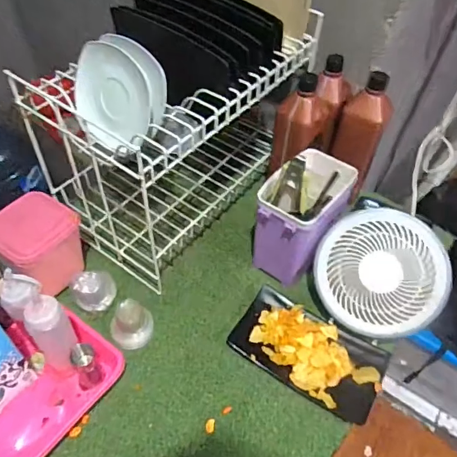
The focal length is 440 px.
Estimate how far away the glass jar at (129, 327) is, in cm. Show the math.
Edges: (131, 298), (131, 350)
Physical span: about 7.9 cm
Span in pixels = 350 - 298 = 52 px
Distance = focal length * physical span / span in pixels = 440 * 7.9 / 52 = 66.8 cm
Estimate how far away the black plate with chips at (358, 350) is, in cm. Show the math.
Edges: (239, 319), (377, 396)
Physical span: about 23.4 cm
Span in pixels = sqrt((377 - 239)^2 + (396 - 319)^2) = 158 px
Distance = focal length * physical span / span in pixels = 440 * 23.4 / 158 = 65.2 cm
